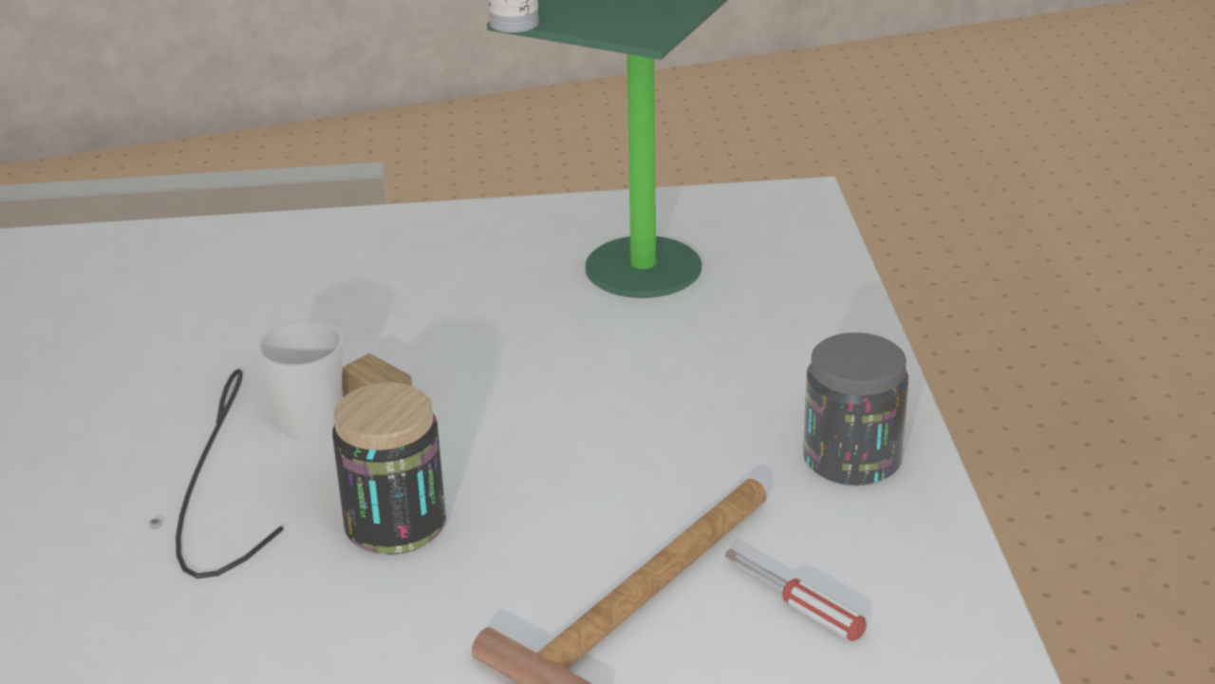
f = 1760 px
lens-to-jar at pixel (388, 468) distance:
1.41 meters
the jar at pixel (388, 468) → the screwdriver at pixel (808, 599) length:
0.35 meters
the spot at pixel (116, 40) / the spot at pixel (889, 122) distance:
1.62 meters
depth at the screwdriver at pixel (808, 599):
1.37 meters
